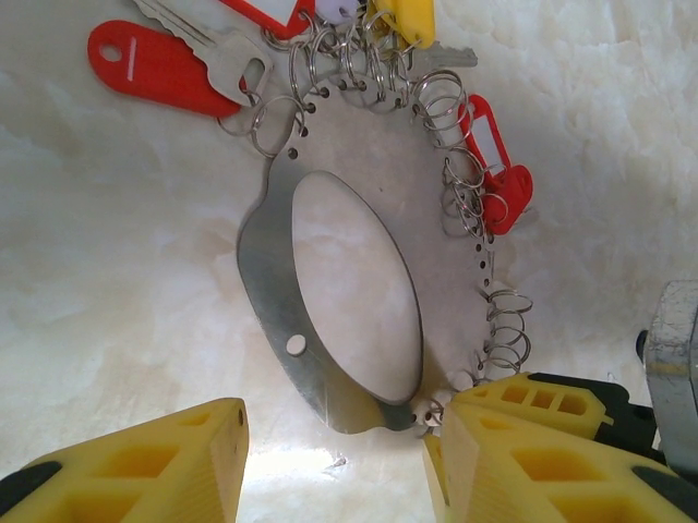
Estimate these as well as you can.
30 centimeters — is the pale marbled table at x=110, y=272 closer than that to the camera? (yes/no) Yes
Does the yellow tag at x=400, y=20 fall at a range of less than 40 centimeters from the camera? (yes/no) Yes
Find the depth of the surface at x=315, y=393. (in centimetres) 17.9 centimeters
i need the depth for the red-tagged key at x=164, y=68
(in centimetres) 13.7 centimeters
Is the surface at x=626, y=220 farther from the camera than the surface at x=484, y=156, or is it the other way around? The surface at x=626, y=220
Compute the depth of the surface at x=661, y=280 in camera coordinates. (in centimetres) 33.9 centimeters
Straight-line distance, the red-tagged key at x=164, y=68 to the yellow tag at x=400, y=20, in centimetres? 10.3 centimeters
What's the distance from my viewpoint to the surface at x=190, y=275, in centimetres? 14.9 centimeters
